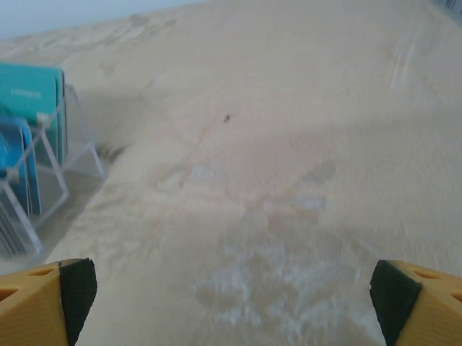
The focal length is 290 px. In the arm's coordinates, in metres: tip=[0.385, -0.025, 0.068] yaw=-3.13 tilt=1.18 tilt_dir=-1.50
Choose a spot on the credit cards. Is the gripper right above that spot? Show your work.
Credit cards: pixel (27, 108)
Where the gripper would land: (247, 316)
Gap right in the image ≈ -0.129 m
Gap up in the image ≈ 0.108 m
Image right, in the arm's axes = (cos(yaw), sin(yaw)) = (cos(-3.13), sin(-3.13)) = (-1.000, -0.012)
Image up, in the arm's axes = (-sin(yaw), cos(yaw)) = (0.012, -1.000)
Move = gap right × image right + gap up × image up = -0.129 × (-1.000, -0.012) + 0.108 × (0.012, -1.000) = (0.130, -0.106) m
Goal = tip + move = (0.385, -0.025) + (0.130, -0.106) = (0.515, -0.131) m
Distance to move = √(0.130² + (-0.106)²) = 0.168 m
Lined up (within 0.02 m)? 0.168 ≥ 0.02, so no
